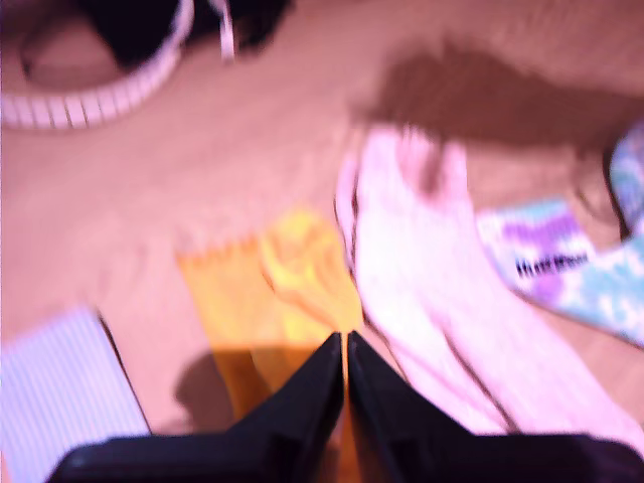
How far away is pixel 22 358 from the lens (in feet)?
0.842

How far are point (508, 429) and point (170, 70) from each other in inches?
14.91

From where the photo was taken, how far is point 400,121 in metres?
0.384

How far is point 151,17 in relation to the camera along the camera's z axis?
0.422 metres

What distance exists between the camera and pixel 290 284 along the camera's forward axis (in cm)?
26.9

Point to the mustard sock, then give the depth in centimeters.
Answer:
(272, 292), 28.3 centimeters

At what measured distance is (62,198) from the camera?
33.0 centimetres

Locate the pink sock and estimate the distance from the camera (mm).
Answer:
(424, 283), 300 mm

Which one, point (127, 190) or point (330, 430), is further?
point (127, 190)

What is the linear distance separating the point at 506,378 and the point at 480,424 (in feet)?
0.106

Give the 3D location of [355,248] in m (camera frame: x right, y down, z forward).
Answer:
(0.019, 0.001, 0.318)

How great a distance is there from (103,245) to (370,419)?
0.277 metres

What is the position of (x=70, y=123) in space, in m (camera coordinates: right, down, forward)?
(-0.203, -0.098, 0.361)

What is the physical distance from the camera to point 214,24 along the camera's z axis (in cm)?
42.7

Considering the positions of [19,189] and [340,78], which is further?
[340,78]

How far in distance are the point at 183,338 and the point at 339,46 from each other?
30.5 centimetres

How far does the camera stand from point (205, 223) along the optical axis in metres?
0.324

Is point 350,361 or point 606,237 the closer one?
point 350,361

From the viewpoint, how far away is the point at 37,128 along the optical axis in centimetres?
36.3
